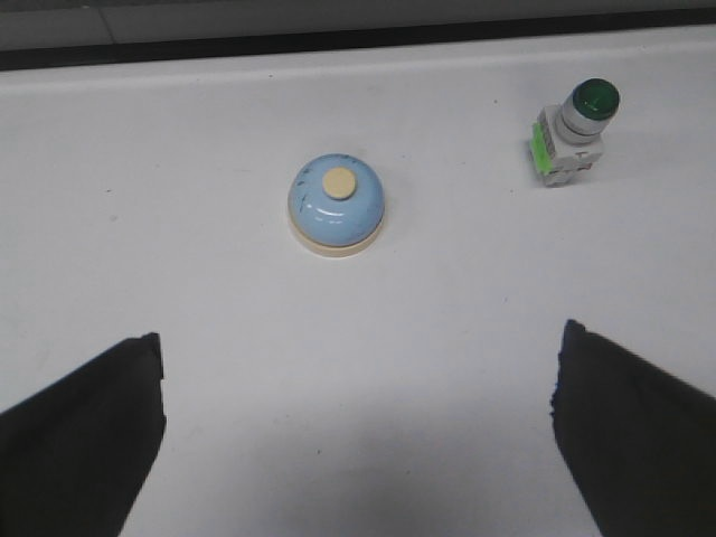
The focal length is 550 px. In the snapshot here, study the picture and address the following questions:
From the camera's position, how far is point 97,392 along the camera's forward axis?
7.9cm

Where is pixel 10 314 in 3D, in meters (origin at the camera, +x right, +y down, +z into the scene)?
(-0.201, 0.041, 0.320)

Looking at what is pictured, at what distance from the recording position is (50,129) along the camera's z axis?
0.364m

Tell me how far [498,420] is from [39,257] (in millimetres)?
288

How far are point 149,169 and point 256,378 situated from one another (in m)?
0.154

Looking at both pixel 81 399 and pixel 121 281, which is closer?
pixel 81 399

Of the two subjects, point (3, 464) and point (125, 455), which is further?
point (125, 455)

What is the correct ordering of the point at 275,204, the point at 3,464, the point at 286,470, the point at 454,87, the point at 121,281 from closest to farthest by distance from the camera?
the point at 3,464 → the point at 286,470 → the point at 121,281 → the point at 275,204 → the point at 454,87

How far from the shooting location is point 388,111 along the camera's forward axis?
1.271ft

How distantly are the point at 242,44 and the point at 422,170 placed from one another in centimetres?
15.9

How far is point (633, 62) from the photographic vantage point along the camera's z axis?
0.414 m

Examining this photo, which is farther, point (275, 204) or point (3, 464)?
point (275, 204)

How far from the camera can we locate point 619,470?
0.081 meters

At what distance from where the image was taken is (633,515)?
0.255 feet

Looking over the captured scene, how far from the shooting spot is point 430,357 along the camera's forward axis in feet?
1.077

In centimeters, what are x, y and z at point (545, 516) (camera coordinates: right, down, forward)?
(10.2, 14.9, 30.2)

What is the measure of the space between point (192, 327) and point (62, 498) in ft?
0.863

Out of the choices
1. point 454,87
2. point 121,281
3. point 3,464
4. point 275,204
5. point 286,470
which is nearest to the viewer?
point 3,464

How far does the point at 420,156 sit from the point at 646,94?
0.581 ft

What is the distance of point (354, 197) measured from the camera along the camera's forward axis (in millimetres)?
323

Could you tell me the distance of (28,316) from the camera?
320 millimetres

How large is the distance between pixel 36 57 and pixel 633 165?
0.417 meters

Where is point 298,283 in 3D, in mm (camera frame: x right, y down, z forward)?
(-38, 25, 339)
